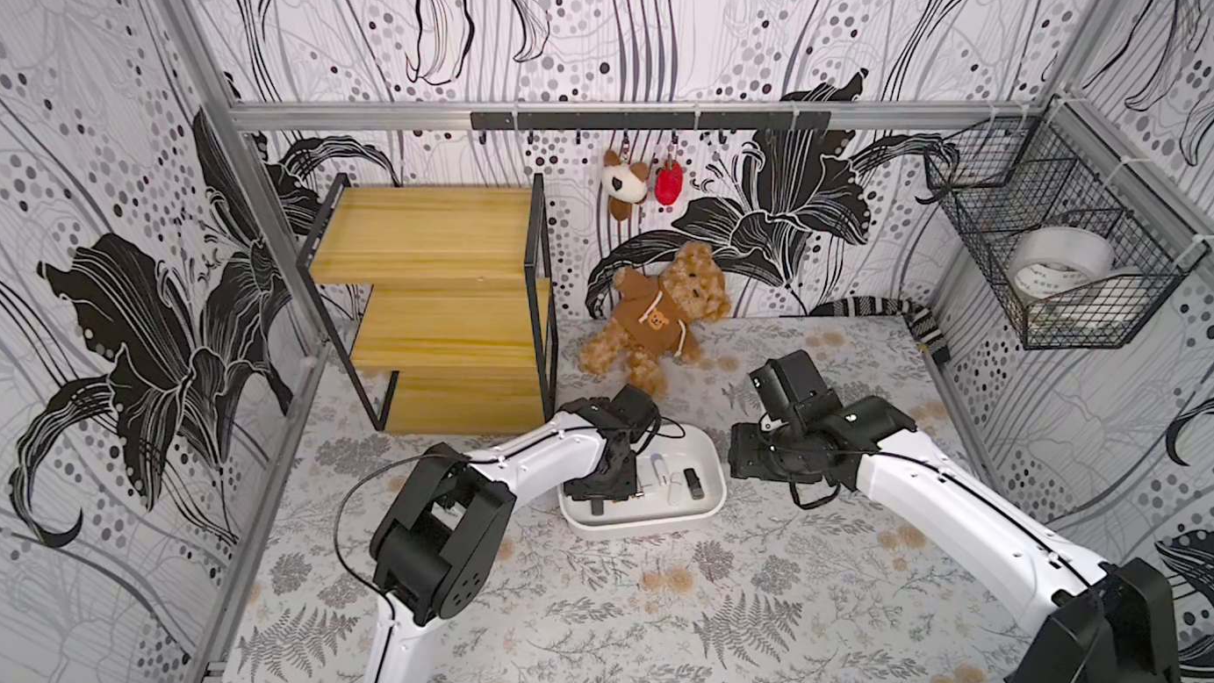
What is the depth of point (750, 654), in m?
0.849
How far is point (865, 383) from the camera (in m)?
1.148
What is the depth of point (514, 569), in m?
0.928
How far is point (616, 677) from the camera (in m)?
0.830
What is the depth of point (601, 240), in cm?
114.4
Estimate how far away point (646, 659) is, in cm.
84.1
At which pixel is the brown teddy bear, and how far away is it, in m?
(653, 321), 1.125 m
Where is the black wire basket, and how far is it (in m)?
(1079, 247), 0.739 m
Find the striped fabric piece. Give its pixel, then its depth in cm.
(921, 317), 123.2 cm
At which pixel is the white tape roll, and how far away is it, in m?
(1054, 258), 0.735 m
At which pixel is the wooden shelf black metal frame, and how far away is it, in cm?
(457, 277), 81.2 cm
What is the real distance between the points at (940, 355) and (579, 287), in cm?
70.1
